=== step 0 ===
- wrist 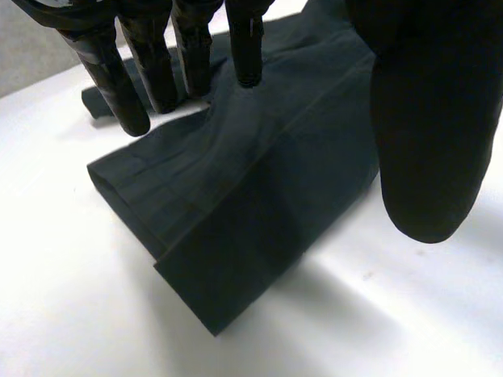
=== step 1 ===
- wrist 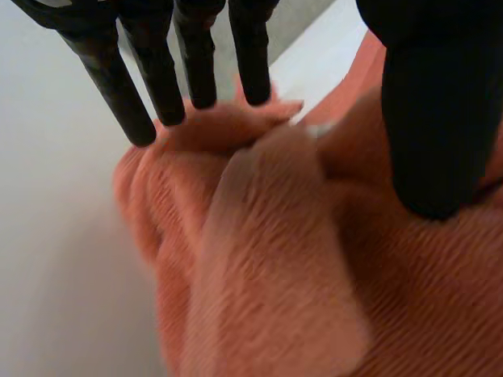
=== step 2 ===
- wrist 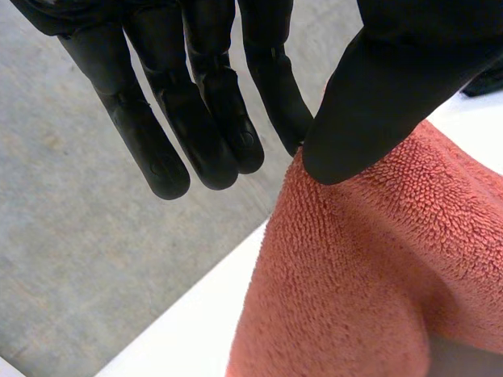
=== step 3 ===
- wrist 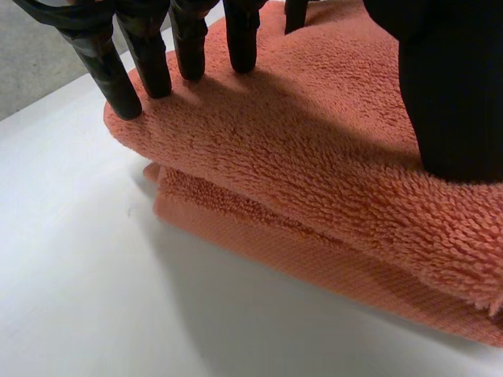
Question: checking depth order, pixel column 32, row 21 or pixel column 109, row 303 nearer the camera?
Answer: pixel column 109, row 303

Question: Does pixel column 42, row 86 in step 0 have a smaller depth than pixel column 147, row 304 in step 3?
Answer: no

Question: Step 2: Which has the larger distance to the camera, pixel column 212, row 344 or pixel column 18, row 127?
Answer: pixel column 18, row 127

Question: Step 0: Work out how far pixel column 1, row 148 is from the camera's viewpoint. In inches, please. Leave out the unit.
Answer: 16.3

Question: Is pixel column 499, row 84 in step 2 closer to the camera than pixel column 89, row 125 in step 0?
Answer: no

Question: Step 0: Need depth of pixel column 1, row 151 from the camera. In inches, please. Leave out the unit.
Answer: 15.9

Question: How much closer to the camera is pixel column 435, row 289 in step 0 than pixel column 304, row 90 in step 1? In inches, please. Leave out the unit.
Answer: 6.2

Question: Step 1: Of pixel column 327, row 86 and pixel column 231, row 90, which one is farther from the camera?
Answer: pixel column 231, row 90

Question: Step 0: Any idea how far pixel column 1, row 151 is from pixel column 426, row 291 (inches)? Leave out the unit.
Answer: 19.3

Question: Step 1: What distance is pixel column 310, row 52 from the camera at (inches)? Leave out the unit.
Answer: 16.2

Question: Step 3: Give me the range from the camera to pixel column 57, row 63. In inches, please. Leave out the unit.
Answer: 22.6

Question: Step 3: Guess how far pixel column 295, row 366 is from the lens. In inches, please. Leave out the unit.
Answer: 8.5

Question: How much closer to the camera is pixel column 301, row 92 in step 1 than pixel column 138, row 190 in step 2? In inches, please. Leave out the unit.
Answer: 12.1

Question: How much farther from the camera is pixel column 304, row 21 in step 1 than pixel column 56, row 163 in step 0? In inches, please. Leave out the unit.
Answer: 6.2

